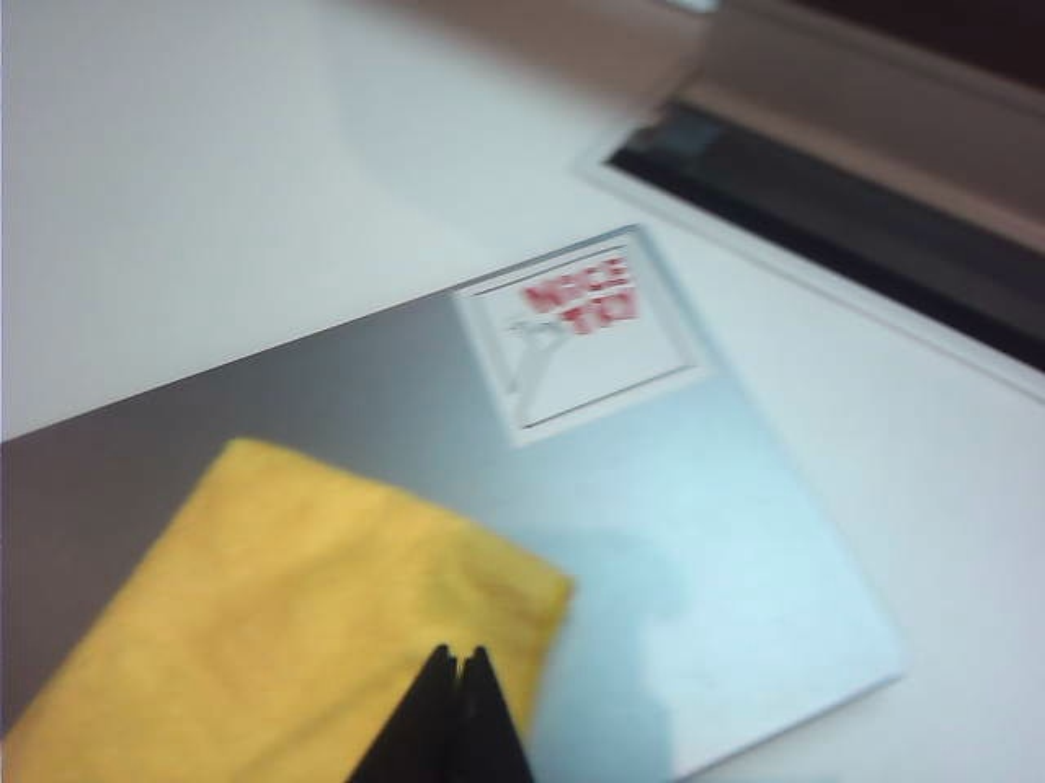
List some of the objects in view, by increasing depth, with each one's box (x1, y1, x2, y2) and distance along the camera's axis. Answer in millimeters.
1. yellow cloth: [3, 440, 570, 783]; 254 mm
2. silver laptop: [3, 227, 901, 783]; 310 mm

